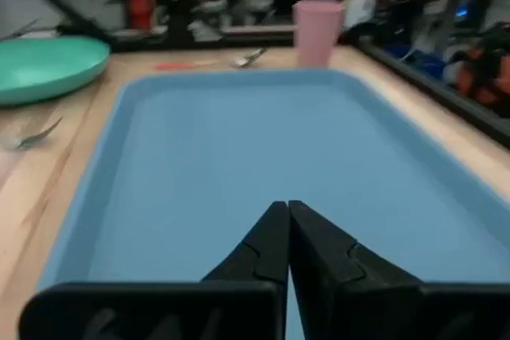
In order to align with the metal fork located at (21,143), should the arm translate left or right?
Left, judging by the image.

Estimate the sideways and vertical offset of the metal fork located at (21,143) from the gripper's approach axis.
The gripper should go 27.5 cm to the left and 6.2 cm down.

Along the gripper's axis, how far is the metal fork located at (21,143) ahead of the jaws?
26.0 cm from the fingertips.

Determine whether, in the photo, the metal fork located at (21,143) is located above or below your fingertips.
In the photo, the metal fork located at (21,143) is above the fingertips.

